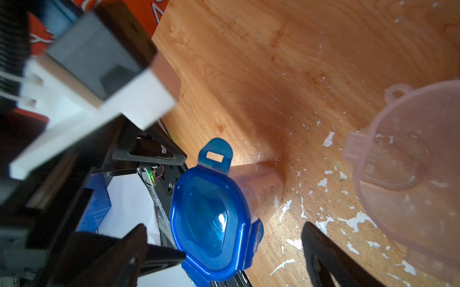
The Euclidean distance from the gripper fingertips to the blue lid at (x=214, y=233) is 1.5 in.
